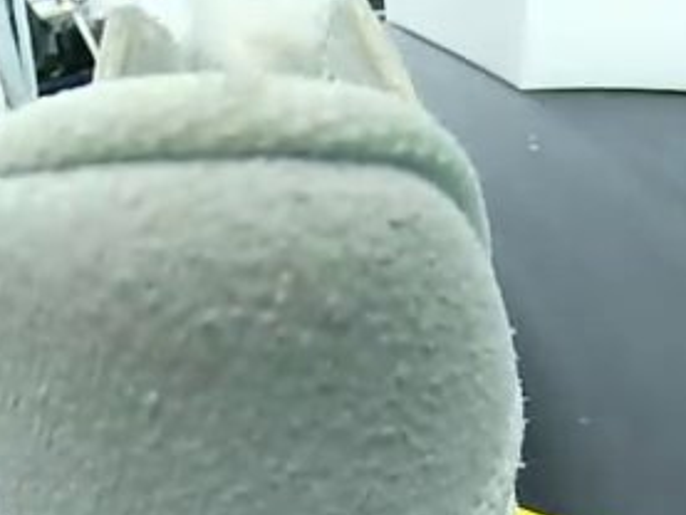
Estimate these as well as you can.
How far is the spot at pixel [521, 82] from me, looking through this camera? Around 0.410 meters
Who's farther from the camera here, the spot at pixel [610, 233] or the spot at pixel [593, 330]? The spot at pixel [610, 233]
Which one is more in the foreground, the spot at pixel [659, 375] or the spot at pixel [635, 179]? The spot at pixel [659, 375]
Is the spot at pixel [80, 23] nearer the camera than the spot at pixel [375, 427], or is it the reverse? The spot at pixel [375, 427]
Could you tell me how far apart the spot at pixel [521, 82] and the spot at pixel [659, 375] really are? Around 0.318 meters
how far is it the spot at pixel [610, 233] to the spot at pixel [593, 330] Around 0.074 meters
